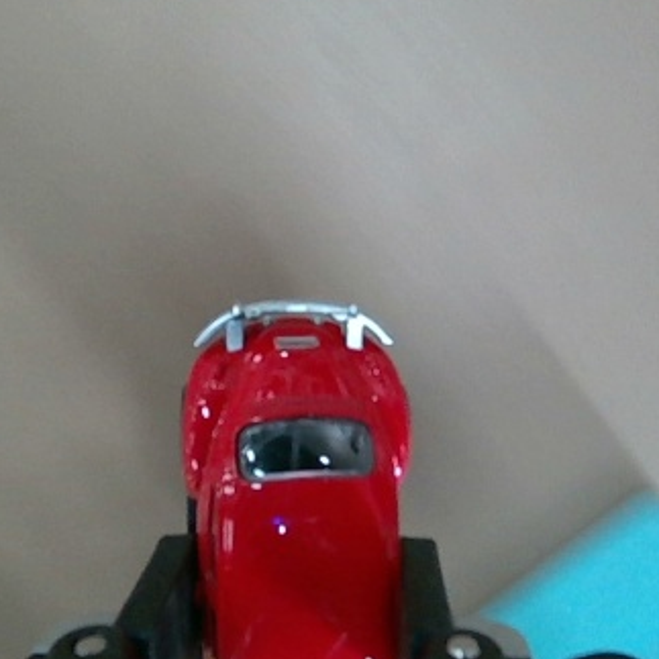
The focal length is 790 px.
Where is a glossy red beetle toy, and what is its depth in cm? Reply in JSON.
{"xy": [296, 433], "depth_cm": 14.4}
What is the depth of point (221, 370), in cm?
16.8
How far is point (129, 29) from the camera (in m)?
0.29
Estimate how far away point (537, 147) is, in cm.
30.7
